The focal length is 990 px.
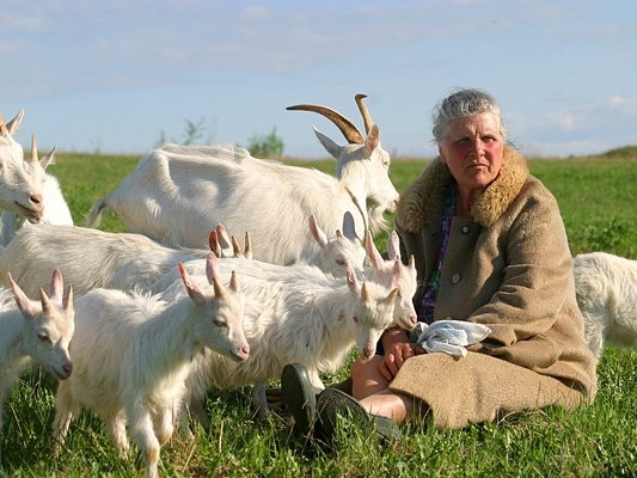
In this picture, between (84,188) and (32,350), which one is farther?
(84,188)

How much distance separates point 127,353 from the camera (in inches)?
164

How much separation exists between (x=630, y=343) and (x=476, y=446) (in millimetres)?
2896

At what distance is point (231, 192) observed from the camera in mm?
7338

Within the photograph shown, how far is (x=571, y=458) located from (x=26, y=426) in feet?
8.24

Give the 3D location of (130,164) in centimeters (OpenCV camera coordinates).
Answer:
(-565, -225, 2997)

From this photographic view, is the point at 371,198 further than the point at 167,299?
Yes

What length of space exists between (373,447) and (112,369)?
1.15 metres

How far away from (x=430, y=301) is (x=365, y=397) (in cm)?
80

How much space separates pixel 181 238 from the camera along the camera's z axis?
7.21 meters

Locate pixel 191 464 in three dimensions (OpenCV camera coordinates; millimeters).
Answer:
(-531, 944, 4170)

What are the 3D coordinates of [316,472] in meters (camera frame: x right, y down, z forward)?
(-0.01, 0.96, 4.07)

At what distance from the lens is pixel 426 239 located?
5.46 meters

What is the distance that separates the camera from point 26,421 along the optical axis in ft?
16.1

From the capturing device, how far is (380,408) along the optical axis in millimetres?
4487

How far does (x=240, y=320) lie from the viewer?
4.01 m

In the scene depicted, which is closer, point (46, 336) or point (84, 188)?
point (46, 336)

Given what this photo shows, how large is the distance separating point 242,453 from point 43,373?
2.09m

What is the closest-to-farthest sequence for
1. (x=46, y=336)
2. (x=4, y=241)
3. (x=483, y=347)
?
(x=46, y=336) → (x=483, y=347) → (x=4, y=241)

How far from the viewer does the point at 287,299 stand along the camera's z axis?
510cm

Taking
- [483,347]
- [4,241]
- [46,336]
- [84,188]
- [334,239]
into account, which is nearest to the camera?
[46,336]

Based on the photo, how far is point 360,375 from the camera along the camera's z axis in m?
4.95

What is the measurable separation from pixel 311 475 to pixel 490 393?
1071 mm
